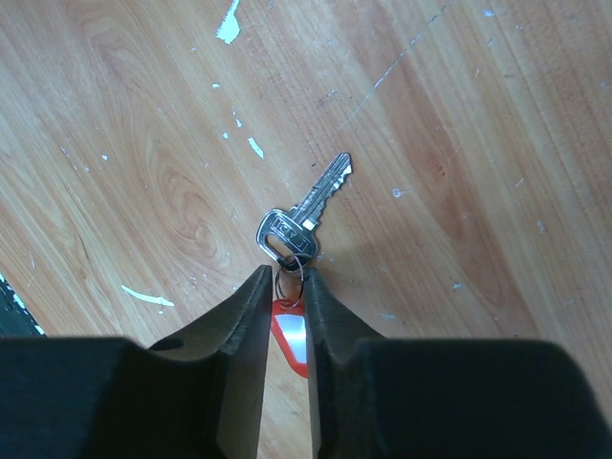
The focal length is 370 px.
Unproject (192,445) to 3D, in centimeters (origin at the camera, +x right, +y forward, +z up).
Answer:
(-1.6, 5.3, -3.1)

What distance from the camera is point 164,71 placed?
142mm

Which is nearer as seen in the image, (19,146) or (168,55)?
(168,55)

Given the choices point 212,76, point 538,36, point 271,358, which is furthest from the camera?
point 271,358

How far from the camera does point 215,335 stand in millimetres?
80

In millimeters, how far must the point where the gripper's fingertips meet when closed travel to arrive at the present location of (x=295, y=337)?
28

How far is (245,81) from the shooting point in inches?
5.18

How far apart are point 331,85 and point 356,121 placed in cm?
1.4

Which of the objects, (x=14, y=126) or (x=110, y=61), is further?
(x=14, y=126)

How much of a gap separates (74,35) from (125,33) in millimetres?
27

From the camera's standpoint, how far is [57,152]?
7.04 inches

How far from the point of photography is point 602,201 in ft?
0.347

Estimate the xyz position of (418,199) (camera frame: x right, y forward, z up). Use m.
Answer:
(0.039, 0.125, 0.009)

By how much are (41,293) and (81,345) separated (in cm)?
24.5

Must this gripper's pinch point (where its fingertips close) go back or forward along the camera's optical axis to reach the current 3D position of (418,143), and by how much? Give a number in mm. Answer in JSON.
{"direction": "back", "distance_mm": 31}

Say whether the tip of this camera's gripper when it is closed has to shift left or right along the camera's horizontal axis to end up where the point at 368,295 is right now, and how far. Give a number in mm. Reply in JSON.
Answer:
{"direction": "right", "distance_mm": 32}

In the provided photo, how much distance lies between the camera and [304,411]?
7.20 inches

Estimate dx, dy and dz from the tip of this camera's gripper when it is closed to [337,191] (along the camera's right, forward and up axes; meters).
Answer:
(0.019, -0.015, 0.032)

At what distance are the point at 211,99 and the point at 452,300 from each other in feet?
0.378

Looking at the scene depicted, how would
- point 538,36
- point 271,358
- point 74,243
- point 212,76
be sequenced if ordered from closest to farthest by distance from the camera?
point 538,36, point 212,76, point 271,358, point 74,243

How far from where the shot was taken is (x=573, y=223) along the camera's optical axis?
11.1 centimetres

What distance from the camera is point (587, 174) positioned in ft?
0.344

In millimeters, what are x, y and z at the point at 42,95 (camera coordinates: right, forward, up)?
(-120, 169, 60)

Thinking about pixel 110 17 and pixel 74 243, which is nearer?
pixel 110 17

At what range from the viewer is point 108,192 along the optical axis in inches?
6.94

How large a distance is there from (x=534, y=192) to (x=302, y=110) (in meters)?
0.078
